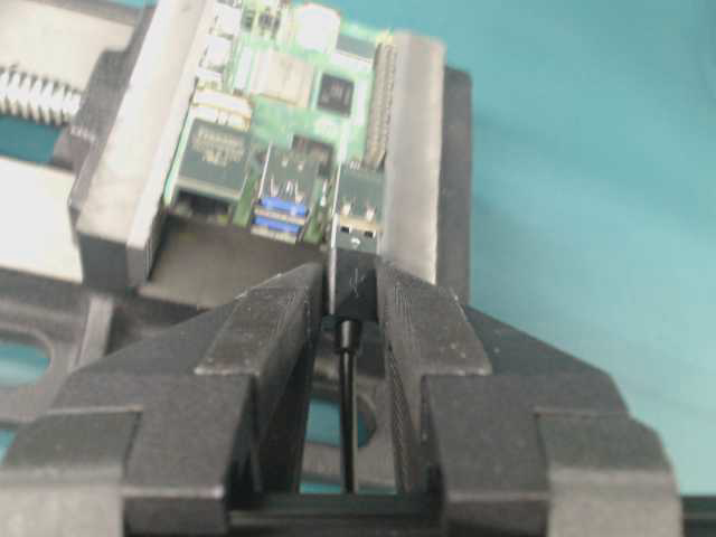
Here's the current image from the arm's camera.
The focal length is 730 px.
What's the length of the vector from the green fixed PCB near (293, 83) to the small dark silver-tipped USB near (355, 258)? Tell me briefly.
6.5 cm
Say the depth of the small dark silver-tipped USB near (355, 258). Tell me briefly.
17.6 cm.
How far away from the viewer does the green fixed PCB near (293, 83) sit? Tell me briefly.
Around 21.0 cm.
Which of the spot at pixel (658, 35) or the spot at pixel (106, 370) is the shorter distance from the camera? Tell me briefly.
The spot at pixel (106, 370) is closest.
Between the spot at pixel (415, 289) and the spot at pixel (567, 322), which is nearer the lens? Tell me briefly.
The spot at pixel (415, 289) is nearer the lens.
